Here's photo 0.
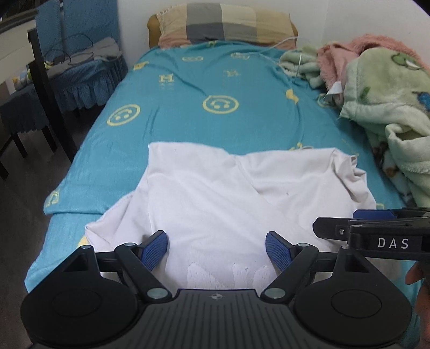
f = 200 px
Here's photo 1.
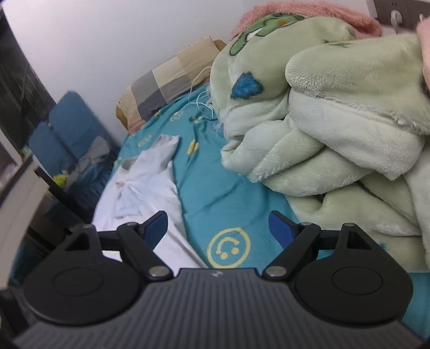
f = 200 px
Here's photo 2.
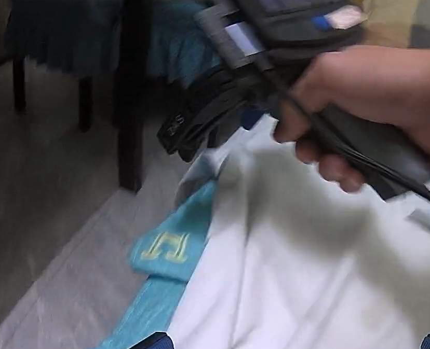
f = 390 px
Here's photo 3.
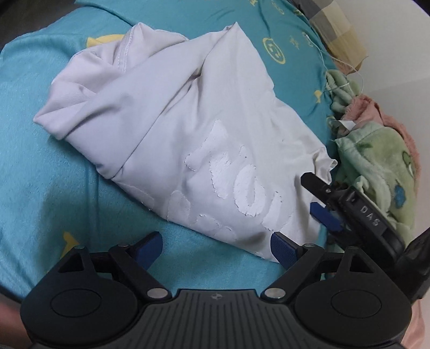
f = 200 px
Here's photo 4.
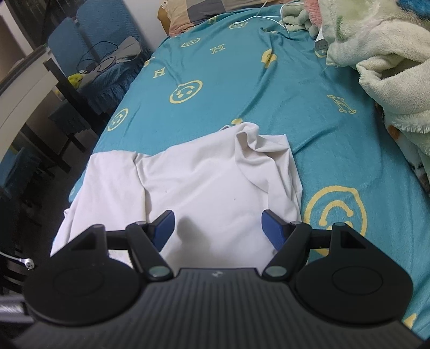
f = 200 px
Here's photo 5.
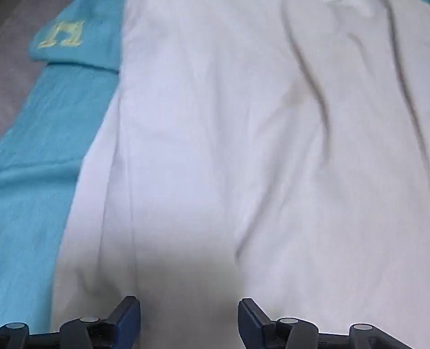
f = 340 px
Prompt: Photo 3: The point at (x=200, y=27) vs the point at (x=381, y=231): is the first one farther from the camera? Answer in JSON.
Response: {"answer": true}

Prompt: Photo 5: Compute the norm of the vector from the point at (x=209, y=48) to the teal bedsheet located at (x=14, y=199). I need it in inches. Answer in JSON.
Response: {"answer_in": 7.4}

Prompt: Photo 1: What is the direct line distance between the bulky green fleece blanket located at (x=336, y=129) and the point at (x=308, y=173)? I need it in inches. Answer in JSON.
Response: {"answer_in": 2.7}

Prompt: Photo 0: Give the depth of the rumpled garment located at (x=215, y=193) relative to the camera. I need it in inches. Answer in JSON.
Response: {"answer_in": 7.8}

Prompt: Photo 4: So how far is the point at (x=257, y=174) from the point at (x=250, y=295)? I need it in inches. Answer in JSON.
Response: {"answer_in": 5.4}

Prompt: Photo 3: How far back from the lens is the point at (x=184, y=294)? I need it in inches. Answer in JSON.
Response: {"answer_in": 2.4}

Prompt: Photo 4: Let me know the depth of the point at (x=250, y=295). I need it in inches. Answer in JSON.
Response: {"answer_in": 1.8}

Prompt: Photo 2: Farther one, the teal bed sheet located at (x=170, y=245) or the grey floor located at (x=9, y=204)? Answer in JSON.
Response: {"answer": "grey floor"}

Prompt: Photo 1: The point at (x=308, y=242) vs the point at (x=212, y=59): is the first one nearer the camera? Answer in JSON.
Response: {"answer": true}

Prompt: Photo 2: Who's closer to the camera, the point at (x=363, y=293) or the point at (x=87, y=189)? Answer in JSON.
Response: {"answer": "point at (x=363, y=293)"}

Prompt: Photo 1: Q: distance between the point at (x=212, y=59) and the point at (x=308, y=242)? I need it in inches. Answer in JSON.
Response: {"answer_in": 44.7}

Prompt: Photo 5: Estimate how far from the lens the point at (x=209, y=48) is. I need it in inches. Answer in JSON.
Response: {"answer_in": 10.3}

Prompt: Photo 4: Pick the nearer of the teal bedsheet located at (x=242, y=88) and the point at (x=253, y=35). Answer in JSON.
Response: {"answer": "teal bedsheet located at (x=242, y=88)"}

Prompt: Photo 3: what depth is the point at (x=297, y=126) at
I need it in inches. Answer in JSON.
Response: {"answer_in": 10.7}

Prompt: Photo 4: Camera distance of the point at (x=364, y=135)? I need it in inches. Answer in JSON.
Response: {"answer_in": 8.7}

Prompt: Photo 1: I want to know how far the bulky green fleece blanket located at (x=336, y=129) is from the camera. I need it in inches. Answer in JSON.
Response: {"answer_in": 6.1}

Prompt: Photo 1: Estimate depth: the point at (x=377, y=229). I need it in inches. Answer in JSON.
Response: {"answer_in": 5.8}

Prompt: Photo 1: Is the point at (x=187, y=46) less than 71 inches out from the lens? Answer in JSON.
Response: {"answer": true}

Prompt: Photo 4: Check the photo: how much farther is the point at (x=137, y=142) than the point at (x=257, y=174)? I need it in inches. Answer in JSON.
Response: {"answer_in": 7.1}

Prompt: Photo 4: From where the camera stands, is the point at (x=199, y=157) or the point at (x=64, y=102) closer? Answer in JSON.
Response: {"answer": "point at (x=199, y=157)"}

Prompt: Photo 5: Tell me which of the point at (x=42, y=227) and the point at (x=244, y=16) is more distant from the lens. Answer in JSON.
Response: {"answer": "point at (x=244, y=16)"}

